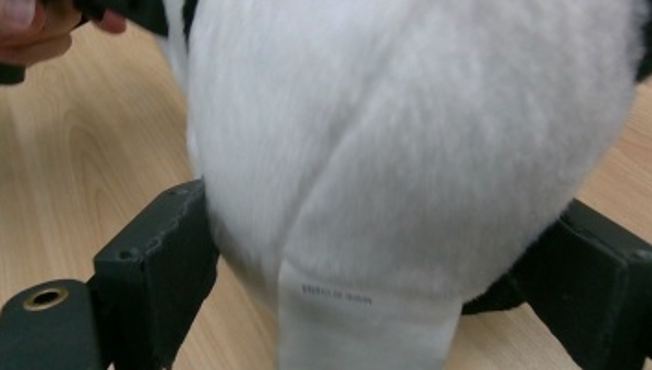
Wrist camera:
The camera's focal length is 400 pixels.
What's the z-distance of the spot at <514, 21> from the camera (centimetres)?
around 6.4 cm

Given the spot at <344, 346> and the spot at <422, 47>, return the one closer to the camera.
the spot at <422, 47>

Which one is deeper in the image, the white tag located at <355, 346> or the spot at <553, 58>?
the white tag located at <355, 346>

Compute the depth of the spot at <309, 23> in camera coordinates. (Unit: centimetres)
around 7.6 cm

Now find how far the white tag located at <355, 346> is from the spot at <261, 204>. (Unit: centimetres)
around 4.0 cm

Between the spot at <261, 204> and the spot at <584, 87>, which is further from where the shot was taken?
the spot at <261, 204>

